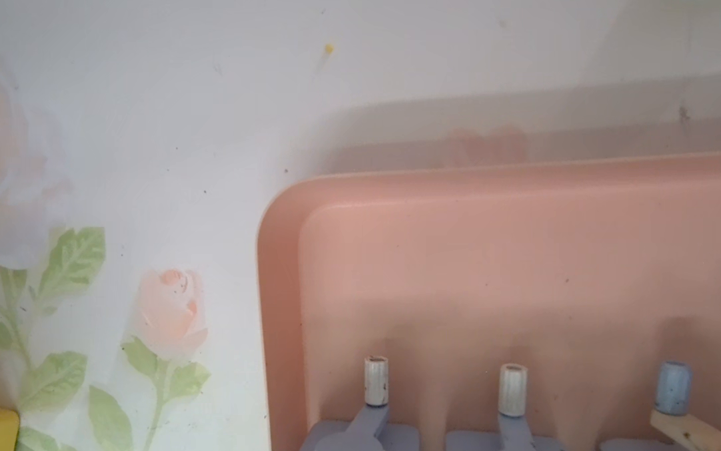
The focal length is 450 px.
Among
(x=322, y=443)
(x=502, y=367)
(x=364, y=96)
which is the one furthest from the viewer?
(x=364, y=96)

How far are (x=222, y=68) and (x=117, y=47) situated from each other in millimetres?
57

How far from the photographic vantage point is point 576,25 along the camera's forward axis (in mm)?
210

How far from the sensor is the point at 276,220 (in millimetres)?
198

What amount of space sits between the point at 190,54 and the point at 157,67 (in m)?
0.019

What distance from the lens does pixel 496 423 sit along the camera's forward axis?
0.212 metres

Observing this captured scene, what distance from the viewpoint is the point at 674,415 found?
18.3 cm

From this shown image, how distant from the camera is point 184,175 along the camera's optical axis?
23.2cm

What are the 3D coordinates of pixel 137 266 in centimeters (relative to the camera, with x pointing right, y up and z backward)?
(-12.2, -2.1, -23.6)

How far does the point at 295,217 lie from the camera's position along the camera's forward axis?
21.6 centimetres

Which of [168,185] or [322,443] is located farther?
[168,185]

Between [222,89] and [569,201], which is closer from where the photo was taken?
[569,201]

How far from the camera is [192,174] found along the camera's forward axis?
9.12 inches

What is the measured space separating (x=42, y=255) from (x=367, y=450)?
0.210 m

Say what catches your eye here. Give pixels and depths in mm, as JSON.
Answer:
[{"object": "pink tray", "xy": [602, 261], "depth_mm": 207}]

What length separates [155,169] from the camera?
9.20 inches

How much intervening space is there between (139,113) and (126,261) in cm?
7.3

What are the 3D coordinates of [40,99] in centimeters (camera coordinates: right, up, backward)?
(-17.2, 6.2, -24.0)
